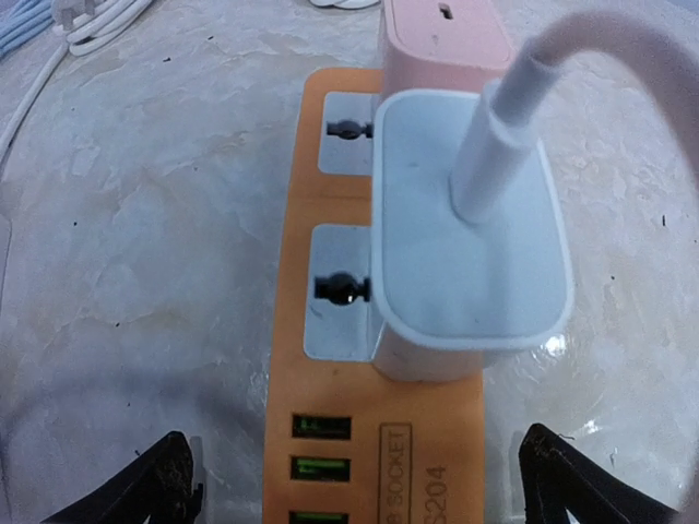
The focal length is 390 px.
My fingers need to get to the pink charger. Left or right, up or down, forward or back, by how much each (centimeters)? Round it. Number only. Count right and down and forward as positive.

(2, -10, 2)

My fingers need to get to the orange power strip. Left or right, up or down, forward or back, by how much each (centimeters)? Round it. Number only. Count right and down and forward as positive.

(1, -2, -1)

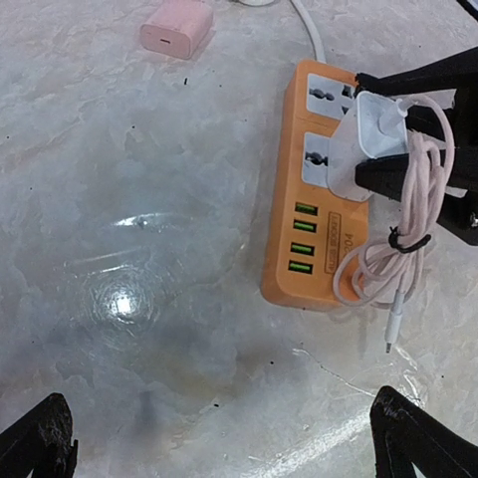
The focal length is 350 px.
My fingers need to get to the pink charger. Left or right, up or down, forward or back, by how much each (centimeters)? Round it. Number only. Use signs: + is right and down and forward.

(-3, -13, 20)

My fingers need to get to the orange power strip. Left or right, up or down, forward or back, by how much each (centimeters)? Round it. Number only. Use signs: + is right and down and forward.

(5, -2, 10)

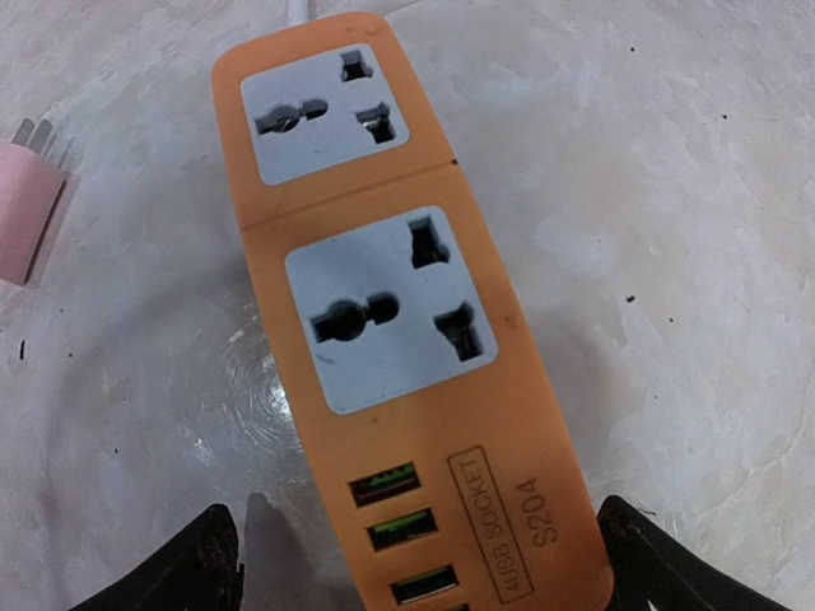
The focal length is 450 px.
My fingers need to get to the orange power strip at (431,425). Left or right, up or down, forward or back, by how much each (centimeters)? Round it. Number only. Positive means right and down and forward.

(0, -3, 0)

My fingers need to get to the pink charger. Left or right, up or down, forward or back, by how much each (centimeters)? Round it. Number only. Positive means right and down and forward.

(-12, -8, 5)

